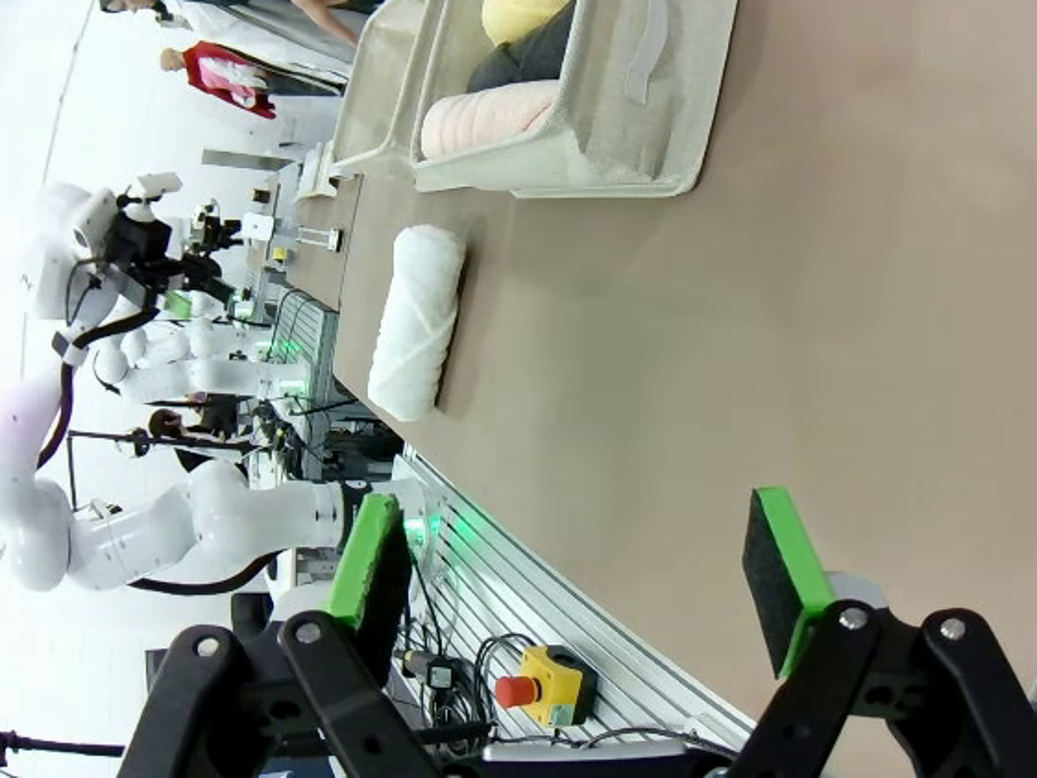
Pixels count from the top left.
The longest side of the white towel located at (x=429, y=255) is approximately 218 mm.
The physical width of the white towel located at (x=429, y=255) comes out to 78 mm.
The white towel located at (x=429, y=255) lies at roughly 697 mm from the camera.
The estimated depth of the pink towel located at (x=463, y=122) from the camera is 524 mm.
